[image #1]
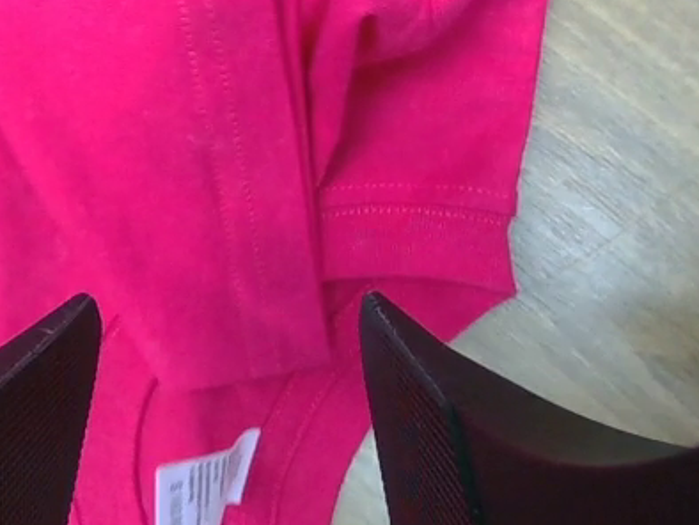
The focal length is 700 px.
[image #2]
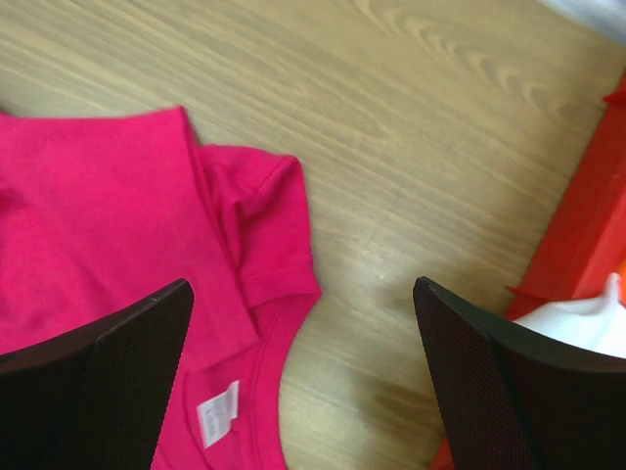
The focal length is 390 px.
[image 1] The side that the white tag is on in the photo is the left.
